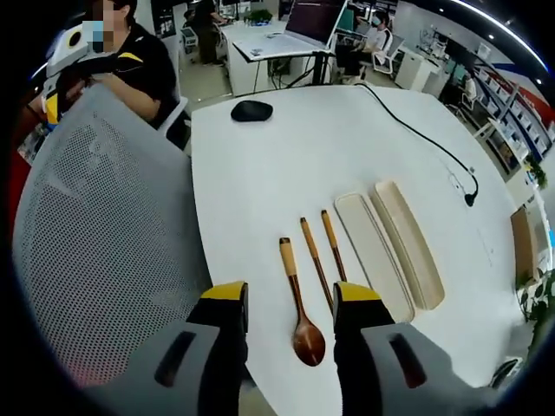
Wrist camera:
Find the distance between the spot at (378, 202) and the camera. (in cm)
~28.4 cm
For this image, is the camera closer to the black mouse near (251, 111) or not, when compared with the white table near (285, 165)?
no
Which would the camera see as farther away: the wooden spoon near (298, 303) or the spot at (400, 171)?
the spot at (400, 171)
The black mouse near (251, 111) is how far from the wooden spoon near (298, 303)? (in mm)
~393 mm
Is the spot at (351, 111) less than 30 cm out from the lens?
no
